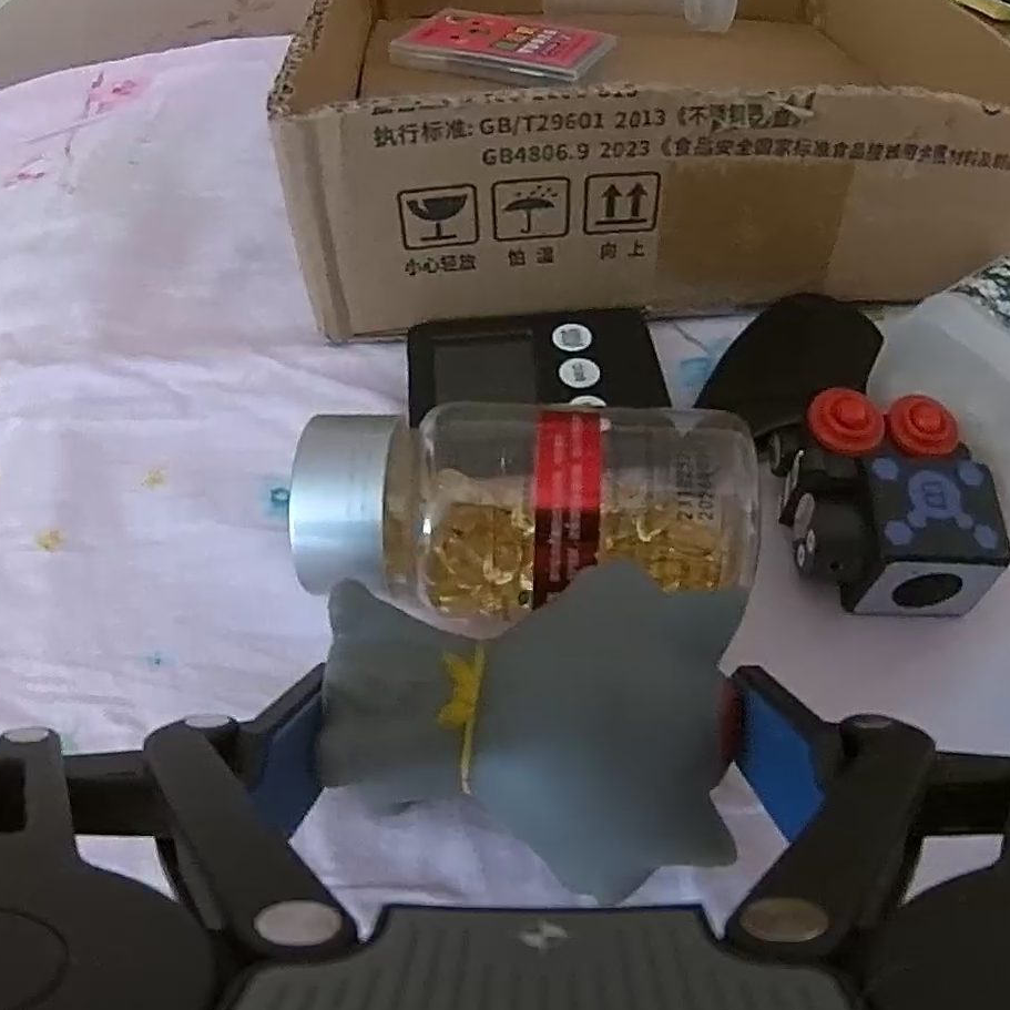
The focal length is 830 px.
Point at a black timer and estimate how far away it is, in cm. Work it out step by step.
Position in the image: (541, 373)
Opposite edges: (406, 374), (656, 356)
Size in the image = √((656 - 406)² + (374 - 356)²) = 251 px
Actual size ≈ 6.9 cm
Distance = focal length × actual size / size in the image = 830 × 6.9 / 251 = 22.8 cm
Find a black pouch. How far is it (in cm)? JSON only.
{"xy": [802, 345], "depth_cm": 22.5}
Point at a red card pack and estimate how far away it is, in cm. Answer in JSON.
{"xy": [502, 46], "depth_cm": 31.7}
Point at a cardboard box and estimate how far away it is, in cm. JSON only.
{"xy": [696, 206], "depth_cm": 21.2}
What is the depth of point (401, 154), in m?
0.188
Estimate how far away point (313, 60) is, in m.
0.215
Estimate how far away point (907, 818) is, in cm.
7.5
